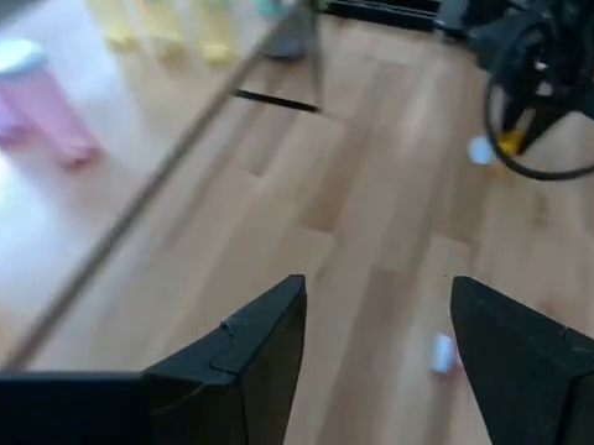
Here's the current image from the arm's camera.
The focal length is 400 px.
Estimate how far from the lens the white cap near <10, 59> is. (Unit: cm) 17.2cm
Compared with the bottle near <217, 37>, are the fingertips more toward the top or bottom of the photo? bottom
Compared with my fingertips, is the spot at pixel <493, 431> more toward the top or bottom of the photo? bottom
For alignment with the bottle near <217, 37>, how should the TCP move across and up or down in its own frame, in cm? left: 10.0cm / up: 8.3cm
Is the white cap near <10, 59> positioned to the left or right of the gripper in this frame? left
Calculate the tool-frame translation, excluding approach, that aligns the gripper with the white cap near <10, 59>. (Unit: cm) left: 15.8cm / up: 6.4cm
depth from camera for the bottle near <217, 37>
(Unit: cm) 26.8cm
